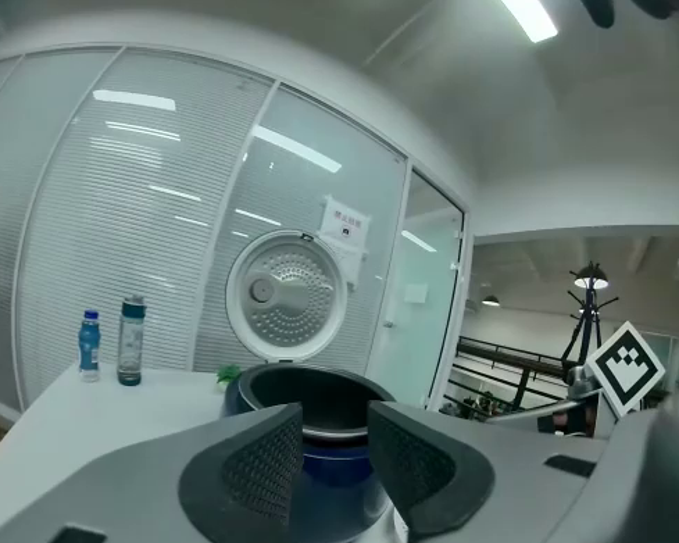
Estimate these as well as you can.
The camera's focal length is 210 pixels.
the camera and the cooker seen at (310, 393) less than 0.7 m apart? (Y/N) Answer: Y
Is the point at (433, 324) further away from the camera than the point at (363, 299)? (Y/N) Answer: Y
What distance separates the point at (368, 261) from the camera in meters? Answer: 1.39
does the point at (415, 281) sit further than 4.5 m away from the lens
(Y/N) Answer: N
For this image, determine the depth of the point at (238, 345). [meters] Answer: 0.97
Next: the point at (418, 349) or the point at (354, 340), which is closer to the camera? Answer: point at (354, 340)
